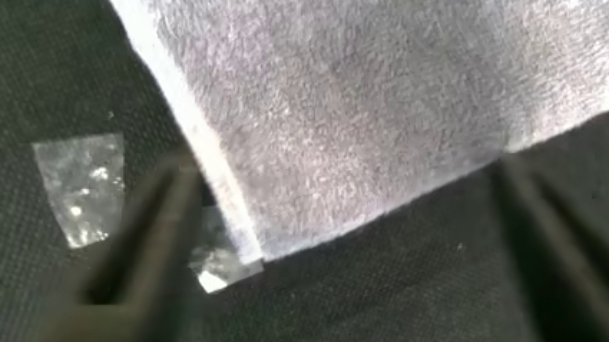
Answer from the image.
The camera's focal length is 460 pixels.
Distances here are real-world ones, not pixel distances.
### Checking: how far is the spot at (x=374, y=122) from the spot at (x=439, y=314)?
Straight line: 7.4 cm.

### At what distance from the camera does the spot at (x=439, y=314) appear?
It's 15.4 cm away.

### From this vantage point, how far off is the spot at (x=489, y=65)?
That's 12.7 cm.

### Compute the depth of the spot at (x=416, y=155) in camera coordinates.
About 12.6 cm.

### I'd like the distance from the camera to the spot at (x=258, y=191).
The camera is 11.7 cm from the spot at (x=258, y=191).

### How far apart are the spot at (x=416, y=155) and the spot at (x=258, y=191) in real space, point to point?
Approximately 4.4 cm.

### I want to know how far the spot at (x=374, y=122) is from the camera.
12.2 cm.

### How far back from the lens is the spot at (x=272, y=40)?
The camera is 11.4 cm from the spot at (x=272, y=40).

